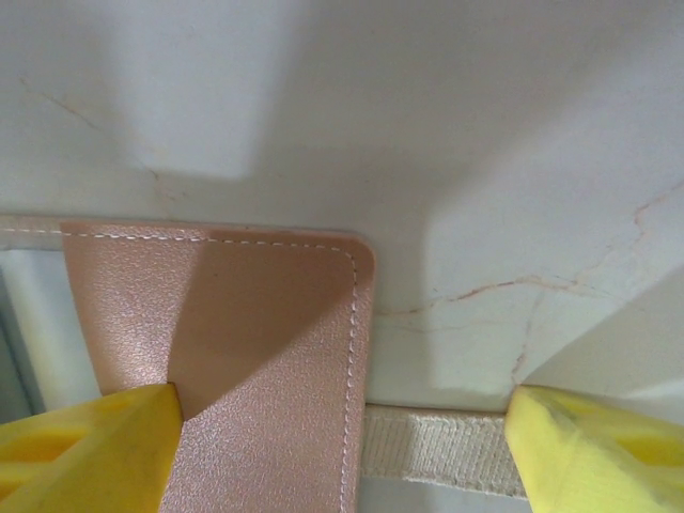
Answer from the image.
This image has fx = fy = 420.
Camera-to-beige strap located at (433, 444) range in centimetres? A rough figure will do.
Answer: 10 cm.
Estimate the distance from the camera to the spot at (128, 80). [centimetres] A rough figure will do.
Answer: 7 cm.
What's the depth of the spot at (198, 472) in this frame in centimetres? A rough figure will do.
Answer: 10 cm.
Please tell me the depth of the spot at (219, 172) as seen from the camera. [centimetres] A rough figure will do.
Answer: 7 cm.
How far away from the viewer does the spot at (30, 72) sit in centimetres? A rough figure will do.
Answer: 7 cm.
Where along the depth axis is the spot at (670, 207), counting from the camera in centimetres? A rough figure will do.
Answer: 7 cm.
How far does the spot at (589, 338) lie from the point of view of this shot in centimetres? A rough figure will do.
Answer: 8 cm.
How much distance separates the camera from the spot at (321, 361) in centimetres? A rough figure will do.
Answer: 9 cm.
